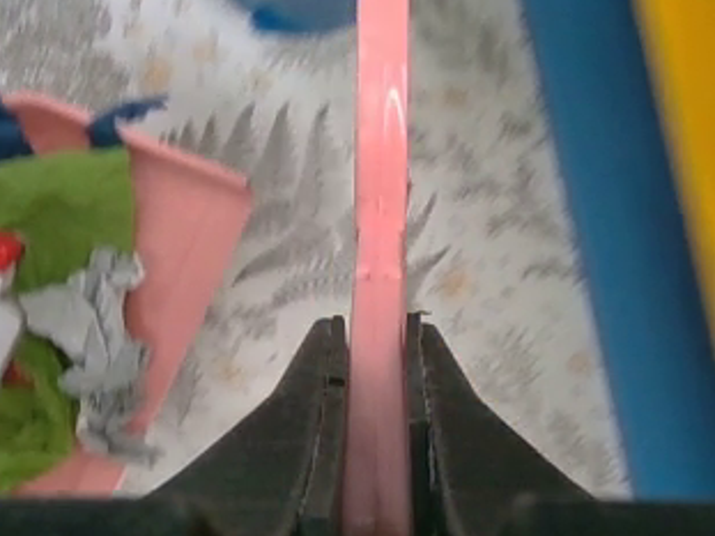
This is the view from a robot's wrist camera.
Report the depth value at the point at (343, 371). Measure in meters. approx. 0.117 meters
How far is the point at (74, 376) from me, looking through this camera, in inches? approx. 12.2 inches
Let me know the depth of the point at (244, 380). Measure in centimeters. approx. 45.2 centimeters
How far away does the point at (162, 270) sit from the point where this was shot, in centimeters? approx. 33.1 centimeters
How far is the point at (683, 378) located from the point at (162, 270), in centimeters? approx. 28.1 centimeters
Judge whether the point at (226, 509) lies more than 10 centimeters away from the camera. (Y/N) N
